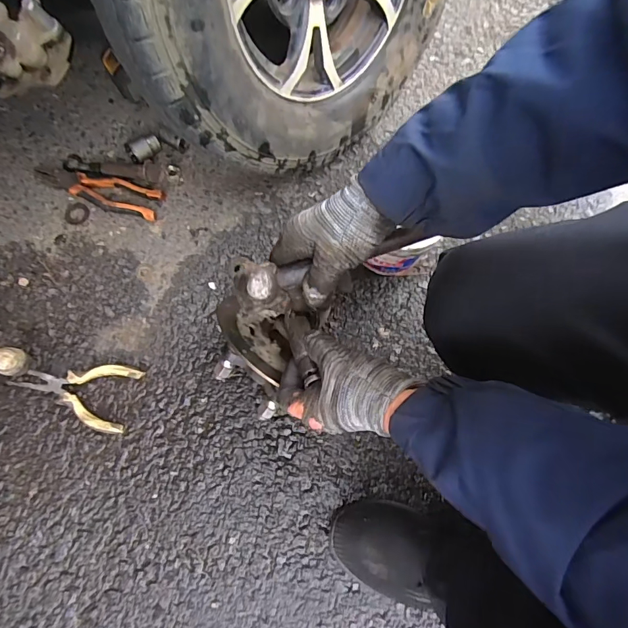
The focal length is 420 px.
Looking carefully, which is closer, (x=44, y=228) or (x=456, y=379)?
(x=456, y=379)

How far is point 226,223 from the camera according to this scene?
2.076ft

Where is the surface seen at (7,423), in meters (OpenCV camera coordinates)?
(-0.399, 0.143, 0.549)

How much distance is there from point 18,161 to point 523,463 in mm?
780

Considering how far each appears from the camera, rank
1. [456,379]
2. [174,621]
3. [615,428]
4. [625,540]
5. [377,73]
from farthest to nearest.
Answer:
1. [377,73]
2. [174,621]
3. [456,379]
4. [615,428]
5. [625,540]

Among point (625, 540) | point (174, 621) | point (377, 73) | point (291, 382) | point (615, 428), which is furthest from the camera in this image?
point (377, 73)

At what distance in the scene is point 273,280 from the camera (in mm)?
345

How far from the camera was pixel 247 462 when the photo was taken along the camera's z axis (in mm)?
540

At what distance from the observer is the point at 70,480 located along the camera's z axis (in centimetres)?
53.2

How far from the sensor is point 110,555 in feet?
1.673

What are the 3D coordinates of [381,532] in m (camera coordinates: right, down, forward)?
(0.076, 0.247, 0.475)

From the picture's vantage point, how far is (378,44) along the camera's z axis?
55.9 cm

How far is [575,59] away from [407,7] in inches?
15.62

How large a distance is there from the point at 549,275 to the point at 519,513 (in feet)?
0.626

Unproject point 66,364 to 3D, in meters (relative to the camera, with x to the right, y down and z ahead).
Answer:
(-0.336, 0.068, 0.571)

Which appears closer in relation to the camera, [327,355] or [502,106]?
[502,106]

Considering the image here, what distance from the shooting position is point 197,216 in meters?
0.634

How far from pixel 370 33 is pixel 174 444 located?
1.965ft

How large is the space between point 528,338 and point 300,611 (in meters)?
0.413

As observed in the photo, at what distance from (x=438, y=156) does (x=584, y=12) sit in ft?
0.353

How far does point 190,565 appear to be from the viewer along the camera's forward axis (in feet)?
1.663

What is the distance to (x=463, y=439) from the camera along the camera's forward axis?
27.6cm

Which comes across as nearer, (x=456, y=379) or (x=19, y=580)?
(x=456, y=379)
